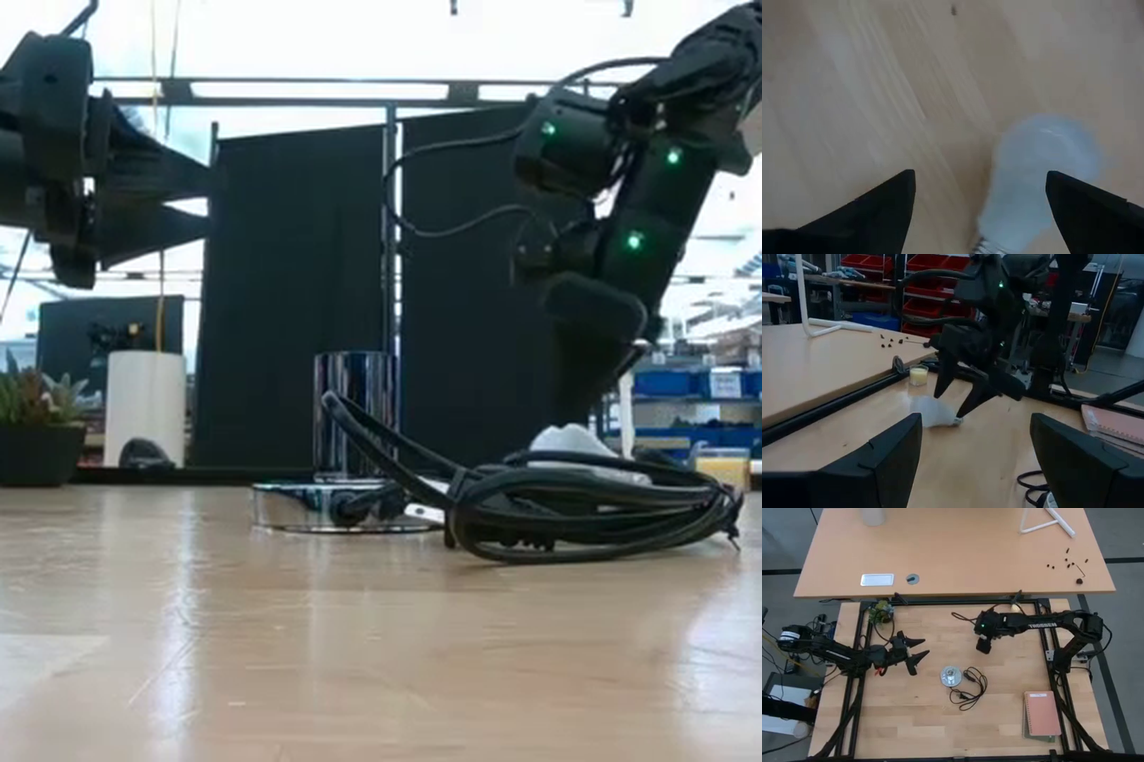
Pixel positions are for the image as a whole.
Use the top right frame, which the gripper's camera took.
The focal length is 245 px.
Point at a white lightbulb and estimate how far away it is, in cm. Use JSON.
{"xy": [1038, 180], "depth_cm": 14.6}
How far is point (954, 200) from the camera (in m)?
0.157
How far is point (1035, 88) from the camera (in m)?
0.174
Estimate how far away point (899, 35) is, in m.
0.167
